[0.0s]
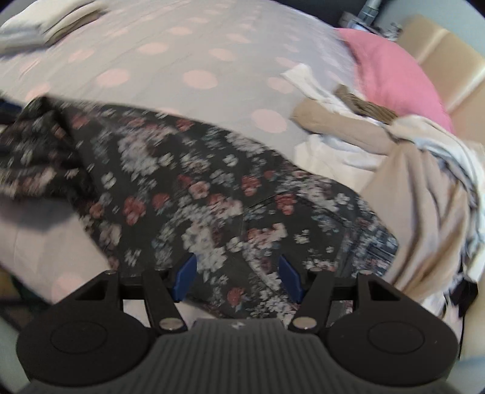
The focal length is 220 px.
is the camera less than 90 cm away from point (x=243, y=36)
Yes.
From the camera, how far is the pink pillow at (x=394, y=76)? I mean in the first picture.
58.5 cm.
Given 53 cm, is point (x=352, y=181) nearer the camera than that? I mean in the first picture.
Yes.
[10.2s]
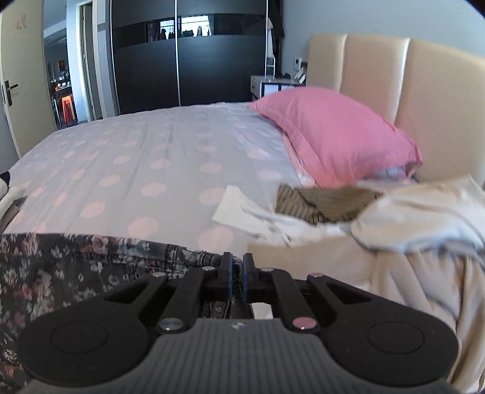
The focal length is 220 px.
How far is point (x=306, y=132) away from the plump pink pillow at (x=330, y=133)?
9.0 cm.
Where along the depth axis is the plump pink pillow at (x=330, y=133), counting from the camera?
66.5 cm.
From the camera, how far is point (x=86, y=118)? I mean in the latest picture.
297.2 cm.
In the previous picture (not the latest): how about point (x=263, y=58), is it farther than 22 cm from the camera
Yes.
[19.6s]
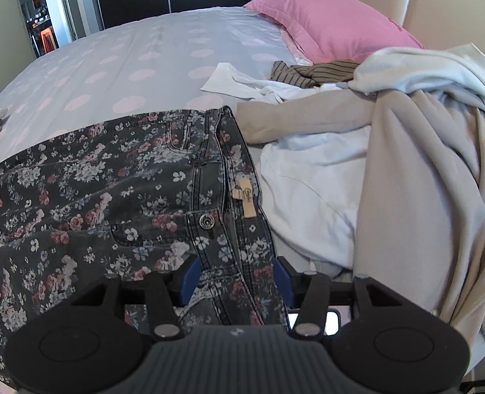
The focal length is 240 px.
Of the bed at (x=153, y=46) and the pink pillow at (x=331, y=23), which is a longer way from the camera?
The bed.
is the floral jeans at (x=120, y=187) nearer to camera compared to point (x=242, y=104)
Yes.
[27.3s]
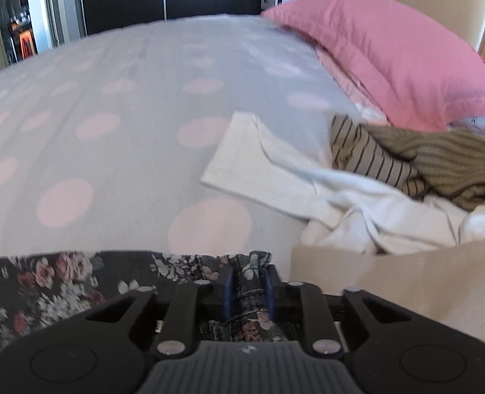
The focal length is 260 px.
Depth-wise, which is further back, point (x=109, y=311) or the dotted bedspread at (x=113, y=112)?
The dotted bedspread at (x=113, y=112).
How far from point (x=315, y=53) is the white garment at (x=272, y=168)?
52.1 cm.
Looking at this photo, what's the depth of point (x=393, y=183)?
24.5 cm.
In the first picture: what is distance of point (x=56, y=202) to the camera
23.9 cm.
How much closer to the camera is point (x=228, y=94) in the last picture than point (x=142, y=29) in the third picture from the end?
123.7 cm.
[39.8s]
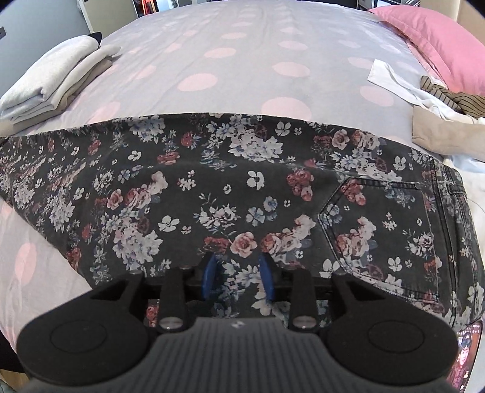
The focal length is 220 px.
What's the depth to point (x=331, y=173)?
20.4 cm.
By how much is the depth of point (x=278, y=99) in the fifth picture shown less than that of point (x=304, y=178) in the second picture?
32.2 cm.
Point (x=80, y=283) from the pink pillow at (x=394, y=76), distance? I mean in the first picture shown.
101.8 cm.
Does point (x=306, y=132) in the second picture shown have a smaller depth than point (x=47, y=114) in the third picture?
No.
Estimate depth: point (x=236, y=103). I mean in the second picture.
136.8 cm.
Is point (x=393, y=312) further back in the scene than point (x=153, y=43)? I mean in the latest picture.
No.
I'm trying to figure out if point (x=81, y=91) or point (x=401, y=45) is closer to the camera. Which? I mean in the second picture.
Point (x=401, y=45).
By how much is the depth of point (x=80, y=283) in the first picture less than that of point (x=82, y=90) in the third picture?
28.9 cm.
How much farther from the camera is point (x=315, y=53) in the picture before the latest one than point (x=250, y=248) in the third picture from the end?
37.1 cm.
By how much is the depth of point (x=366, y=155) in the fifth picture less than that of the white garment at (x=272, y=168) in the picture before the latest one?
5.8 cm.
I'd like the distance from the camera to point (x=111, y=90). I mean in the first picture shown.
33.9 cm.
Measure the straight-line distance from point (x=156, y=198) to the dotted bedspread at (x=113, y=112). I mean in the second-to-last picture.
21.9 cm.
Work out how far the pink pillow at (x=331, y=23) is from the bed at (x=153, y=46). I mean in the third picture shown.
58.5 cm.
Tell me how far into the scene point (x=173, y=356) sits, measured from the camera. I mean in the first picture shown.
4.3 cm.
